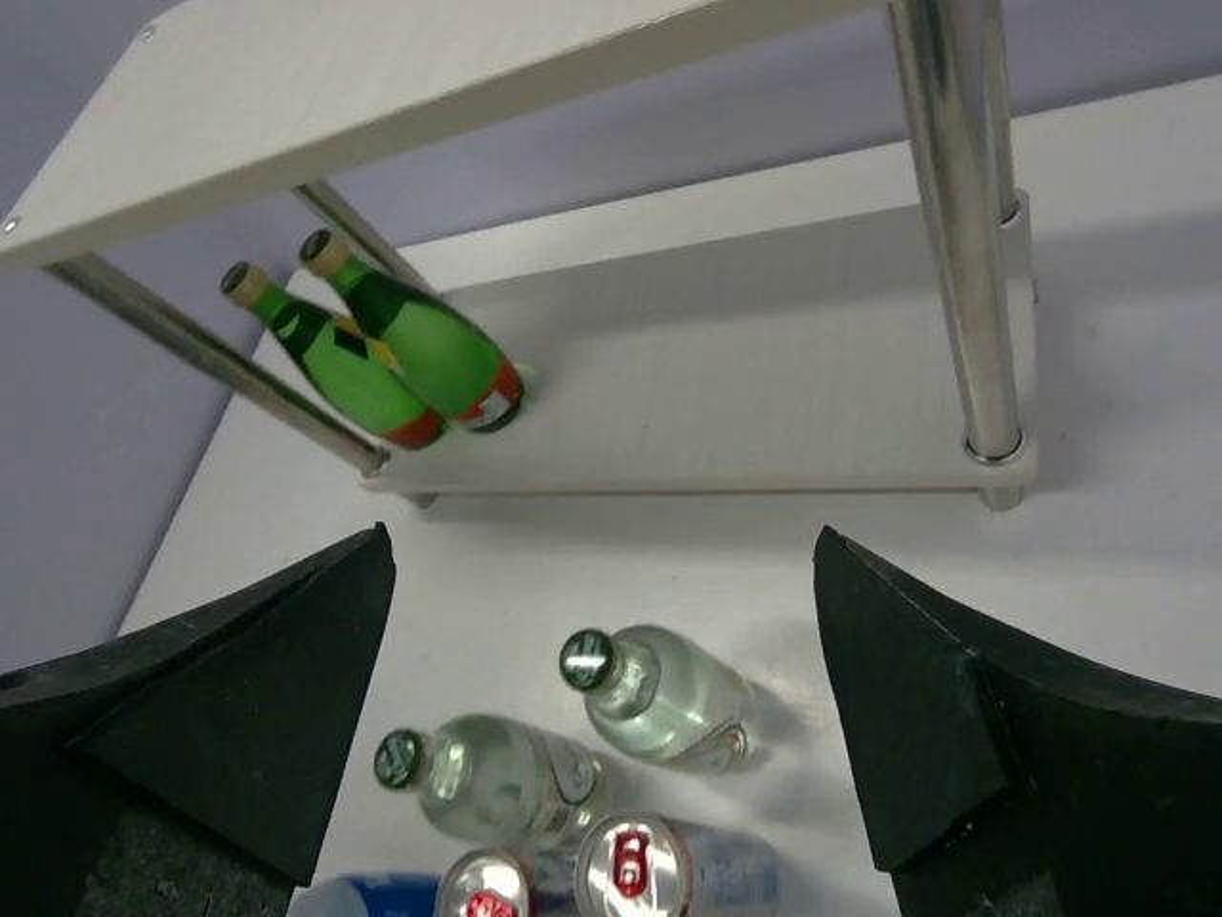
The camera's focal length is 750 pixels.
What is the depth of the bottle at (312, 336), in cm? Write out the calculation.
True span ≈ 18.3 cm
Edges: (239, 263), (422, 446)
Span in pixels = √((422 - 239)² + (446 - 263)²) = 259 px
Depth = focal length × true span / span in pixels = 750 × 18.3 / 259 = 53.0 cm
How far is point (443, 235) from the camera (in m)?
0.85
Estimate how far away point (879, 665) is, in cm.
10.8
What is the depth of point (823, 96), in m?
0.59
